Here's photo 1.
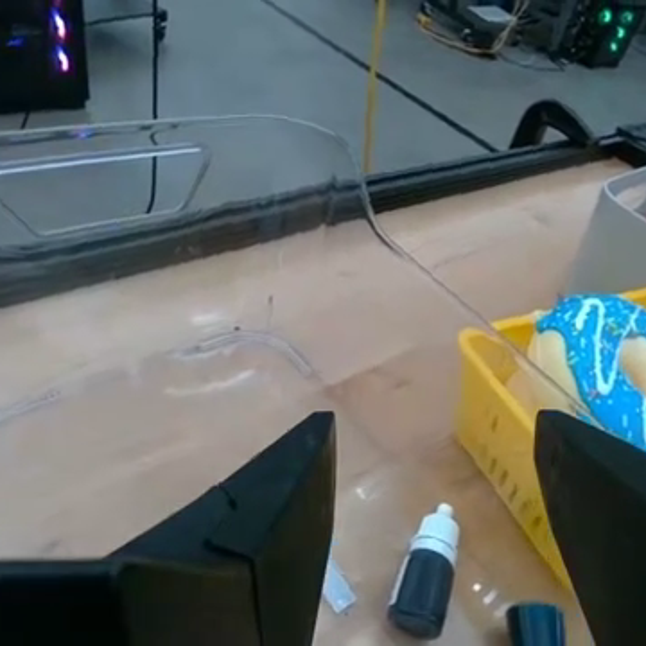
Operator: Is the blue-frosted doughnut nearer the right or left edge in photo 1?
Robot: right
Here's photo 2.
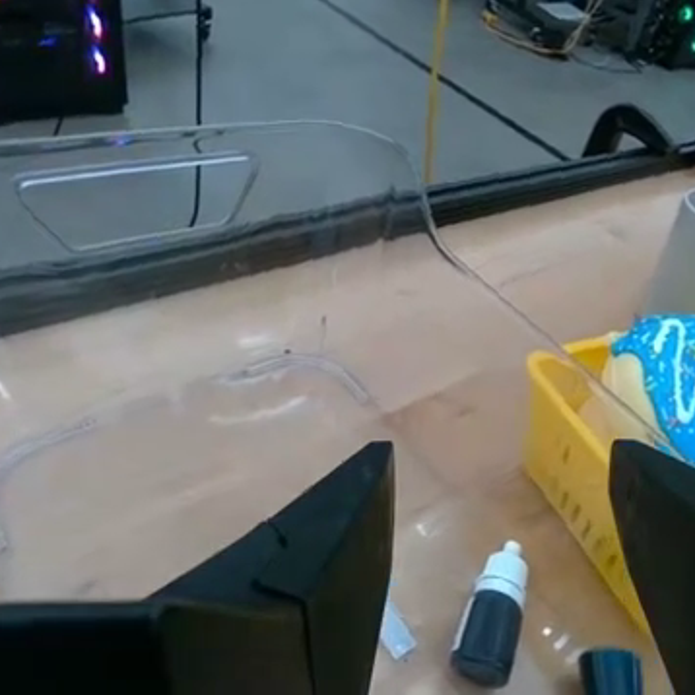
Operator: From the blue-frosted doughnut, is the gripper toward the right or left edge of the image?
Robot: left
